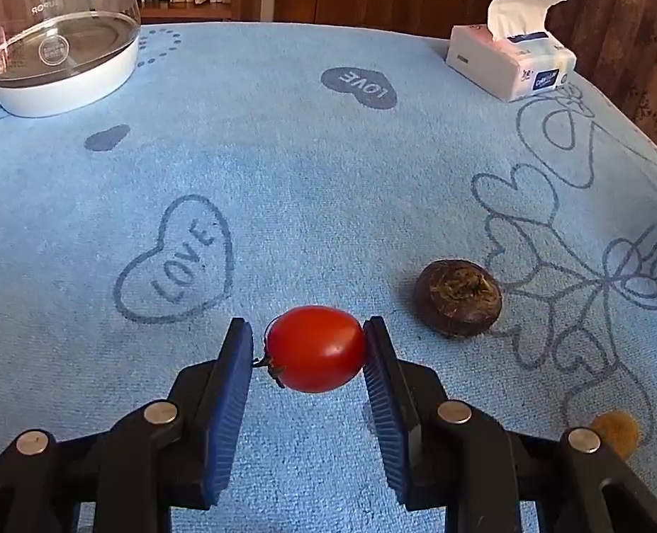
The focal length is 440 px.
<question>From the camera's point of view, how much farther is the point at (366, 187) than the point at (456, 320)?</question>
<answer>72 millimetres behind.</answer>
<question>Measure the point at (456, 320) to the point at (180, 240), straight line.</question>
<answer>~143 millimetres</answer>
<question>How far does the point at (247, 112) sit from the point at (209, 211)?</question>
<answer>Estimated: 109 millimetres.</answer>
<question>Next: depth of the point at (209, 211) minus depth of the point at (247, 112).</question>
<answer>Close to -70 millimetres.</answer>
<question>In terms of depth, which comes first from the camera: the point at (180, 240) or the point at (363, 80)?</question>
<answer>Going with the point at (180, 240).</answer>
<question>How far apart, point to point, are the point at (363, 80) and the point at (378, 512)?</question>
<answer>Around 339 millimetres, point to point.</answer>
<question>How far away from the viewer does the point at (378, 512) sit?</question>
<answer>Looks like 147 millimetres.</answer>
